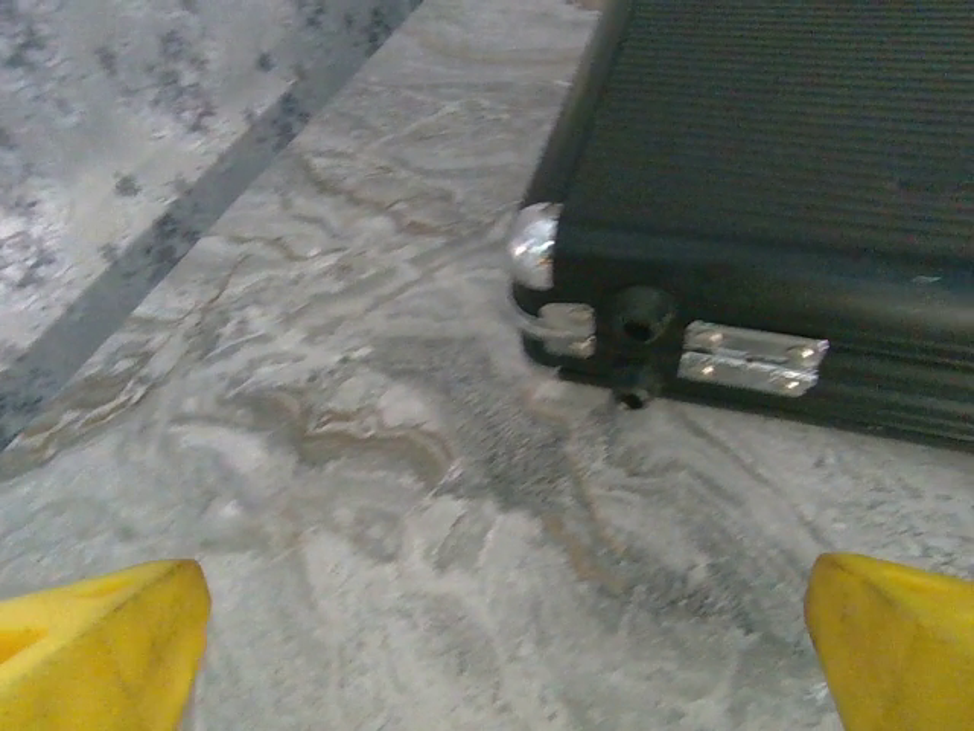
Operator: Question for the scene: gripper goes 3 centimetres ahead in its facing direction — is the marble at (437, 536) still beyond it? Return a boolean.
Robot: True
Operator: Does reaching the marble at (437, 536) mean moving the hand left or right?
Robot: Left, as far as I can tell.
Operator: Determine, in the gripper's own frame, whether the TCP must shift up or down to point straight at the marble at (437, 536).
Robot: Go down.
